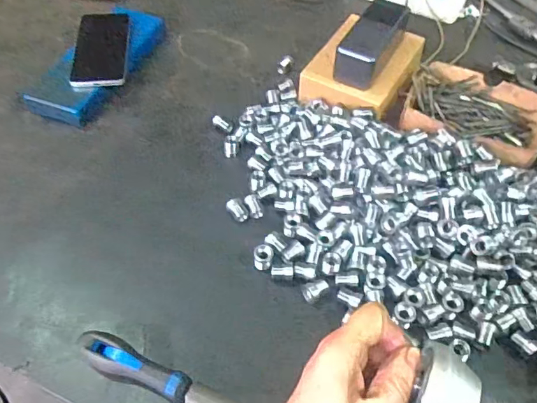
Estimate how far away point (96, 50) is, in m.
0.70
